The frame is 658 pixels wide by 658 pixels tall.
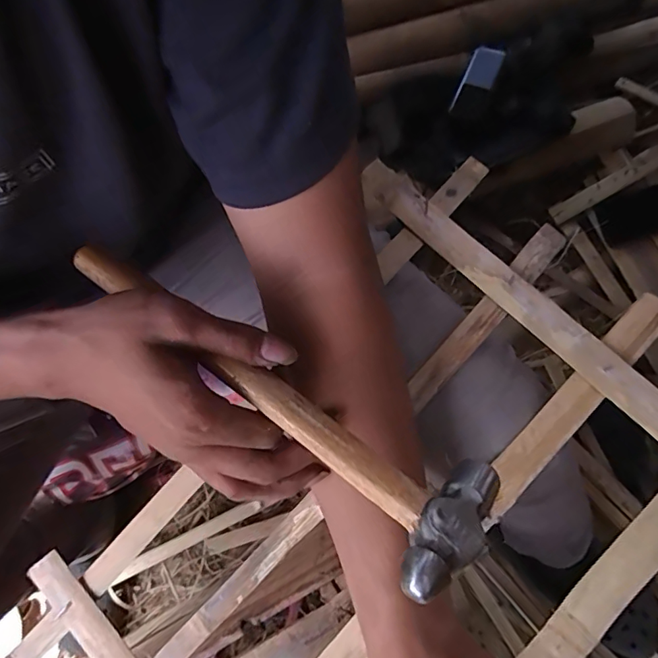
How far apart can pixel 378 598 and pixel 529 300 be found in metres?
0.212

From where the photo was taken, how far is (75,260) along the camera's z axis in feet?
0.931

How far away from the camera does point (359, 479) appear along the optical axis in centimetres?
22.3

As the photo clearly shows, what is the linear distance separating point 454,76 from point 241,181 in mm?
675

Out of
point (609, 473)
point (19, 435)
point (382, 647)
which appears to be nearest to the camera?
point (382, 647)

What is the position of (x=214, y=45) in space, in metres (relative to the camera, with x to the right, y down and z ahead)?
(-0.049, -0.121, 0.204)

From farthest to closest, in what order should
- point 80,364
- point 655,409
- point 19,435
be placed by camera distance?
point 19,435
point 655,409
point 80,364

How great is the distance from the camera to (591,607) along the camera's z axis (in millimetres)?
295

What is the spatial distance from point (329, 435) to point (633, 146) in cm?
86.7

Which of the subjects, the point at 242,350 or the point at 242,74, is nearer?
the point at 242,74

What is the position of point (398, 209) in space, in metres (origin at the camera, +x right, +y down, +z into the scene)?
(0.052, -0.089, 0.360)

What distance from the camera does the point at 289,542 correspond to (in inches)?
13.03

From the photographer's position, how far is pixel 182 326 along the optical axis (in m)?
0.232

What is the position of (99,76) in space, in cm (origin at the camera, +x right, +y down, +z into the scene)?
(-9.8, -10.7, 20.4)

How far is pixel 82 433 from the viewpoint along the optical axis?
0.542 metres

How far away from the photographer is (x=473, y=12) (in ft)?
2.471

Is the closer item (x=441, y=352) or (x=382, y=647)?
(x=382, y=647)

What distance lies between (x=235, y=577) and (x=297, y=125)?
0.291 meters

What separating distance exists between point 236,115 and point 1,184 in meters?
0.125

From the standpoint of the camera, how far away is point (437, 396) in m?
0.337

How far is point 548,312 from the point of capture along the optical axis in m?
0.326

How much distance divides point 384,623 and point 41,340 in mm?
241
